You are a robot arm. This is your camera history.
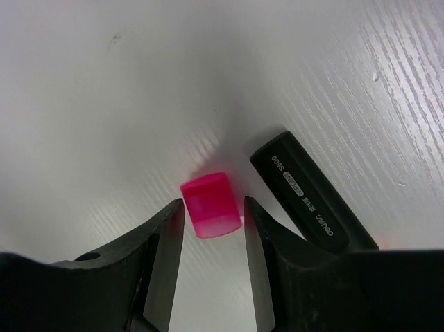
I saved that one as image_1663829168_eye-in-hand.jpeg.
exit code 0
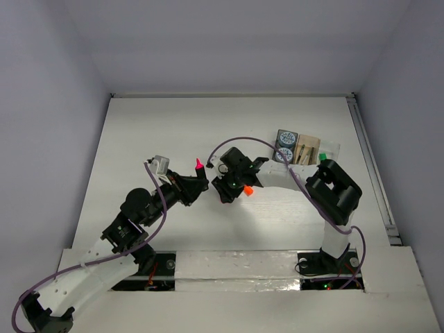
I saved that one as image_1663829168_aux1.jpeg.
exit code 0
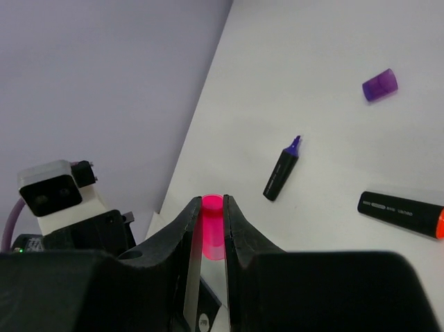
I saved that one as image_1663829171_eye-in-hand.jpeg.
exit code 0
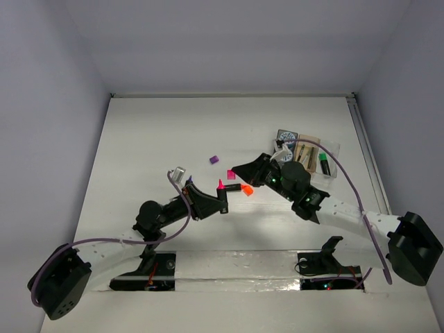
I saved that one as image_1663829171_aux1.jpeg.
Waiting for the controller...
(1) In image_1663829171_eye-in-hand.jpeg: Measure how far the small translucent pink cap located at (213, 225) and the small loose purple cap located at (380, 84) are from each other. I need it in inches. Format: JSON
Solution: {"value_in": 9.9}
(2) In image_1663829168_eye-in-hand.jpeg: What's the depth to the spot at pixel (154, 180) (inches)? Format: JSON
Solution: {"value_in": 6.4}
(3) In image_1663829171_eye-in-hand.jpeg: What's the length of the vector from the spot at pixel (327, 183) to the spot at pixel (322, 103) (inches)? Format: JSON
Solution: {"value_in": 4.4}
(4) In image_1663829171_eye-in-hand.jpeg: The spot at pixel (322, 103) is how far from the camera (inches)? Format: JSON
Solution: {"value_in": 14.5}
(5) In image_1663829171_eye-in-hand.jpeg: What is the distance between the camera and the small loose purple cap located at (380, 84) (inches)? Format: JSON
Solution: {"value_in": 11.4}
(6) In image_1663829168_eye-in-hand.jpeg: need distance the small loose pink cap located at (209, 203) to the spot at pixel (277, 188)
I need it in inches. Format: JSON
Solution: {"value_in": 1.4}
